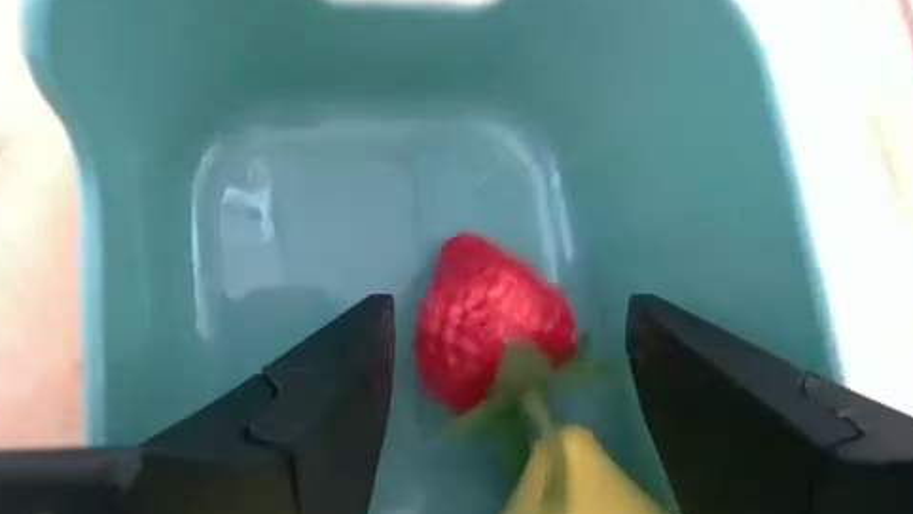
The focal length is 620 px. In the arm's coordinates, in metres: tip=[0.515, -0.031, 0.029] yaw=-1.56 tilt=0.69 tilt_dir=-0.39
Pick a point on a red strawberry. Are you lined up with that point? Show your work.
Red strawberry: pixel (491, 325)
Going straight down, the gripper lands at: (517, 326)
Gap right in the picture ≈ -0.005 m
Gap up in the picture ≈ 0.000 m
Picture right, in the arm's axes = (cos(yaw), sin(yaw)) = (cos(-1.56), sin(-1.56)) = (0.011, -1.000)
Picture up, in the arm's axes = (-sin(yaw), cos(yaw)) = (1.000, 0.011)
Move = gap right × picture right + gap up × picture up = -0.005 × (0.011, -1.000) + 0.000 × (1.000, 0.011) = (0.000, 0.005) m
New position = tip + move = (0.515, -0.031) + (0.000, 0.005) = (0.515, -0.026) m
Distance to move = √(0.000² + 0.005²) = 0.005 m
Lined up (within 0.02 m)? 0.005 < 0.02, so yes
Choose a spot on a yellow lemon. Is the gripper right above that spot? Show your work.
Yellow lemon: pixel (582, 494)
Going straight down, the gripper lands at: (517, 326)
Gap right in the picture ≈ 0.007 m
Gap up in the picture ≈ -0.027 m
Picture right, in the arm's axes = (cos(yaw), sin(yaw)) = (cos(-1.56), sin(-1.56)) = (0.011, -1.000)
Picture up, in the arm's axes = (-sin(yaw), cos(yaw)) = (1.000, 0.011)
Move = gap right × picture right + gap up × picture up = 0.007 × (0.011, -1.000) + (-0.027) × (1.000, 0.011) = (-0.027, -0.007) m
New position = tip + move = (0.515, -0.031) + (-0.027, -0.007) = (0.488, -0.038) m
Distance to move = √((-0.027)² + (-0.007)²) = 0.028 m
Lined up (within 0.02 m)? 0.028 ≥ 0.02, so no
